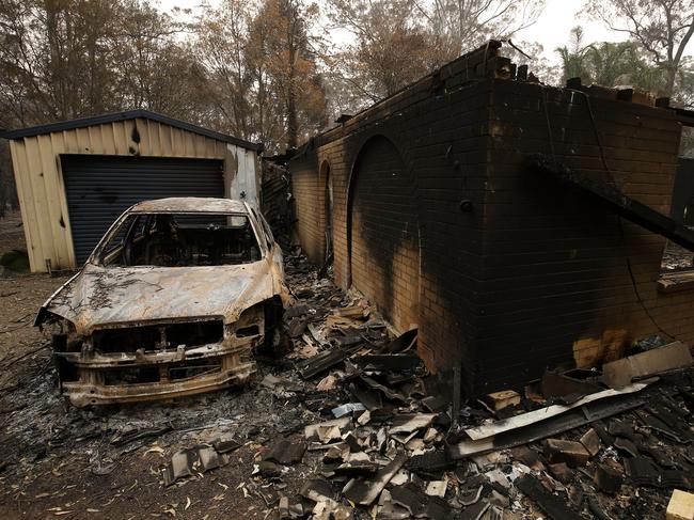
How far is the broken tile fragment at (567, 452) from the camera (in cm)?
253.5
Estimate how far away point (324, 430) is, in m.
2.990
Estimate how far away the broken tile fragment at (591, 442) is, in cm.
266.0
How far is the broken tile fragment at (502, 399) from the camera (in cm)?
297.1
